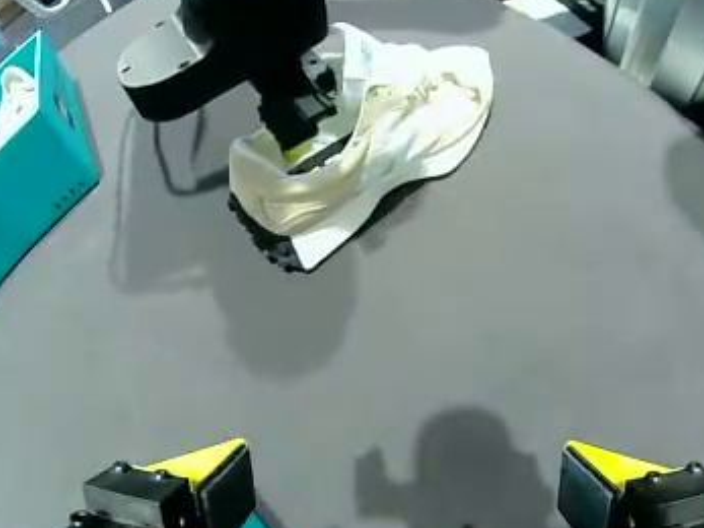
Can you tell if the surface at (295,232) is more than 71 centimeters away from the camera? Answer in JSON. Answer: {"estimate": false}
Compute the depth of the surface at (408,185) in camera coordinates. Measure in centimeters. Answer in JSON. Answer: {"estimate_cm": 39.2}
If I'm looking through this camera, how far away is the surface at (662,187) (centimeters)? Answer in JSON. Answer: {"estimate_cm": 34.8}
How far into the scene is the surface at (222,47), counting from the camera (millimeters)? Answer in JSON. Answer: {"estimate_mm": 187}
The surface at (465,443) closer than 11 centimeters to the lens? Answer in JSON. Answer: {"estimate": false}
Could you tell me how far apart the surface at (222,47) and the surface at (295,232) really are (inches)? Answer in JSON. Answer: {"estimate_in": 7.3}
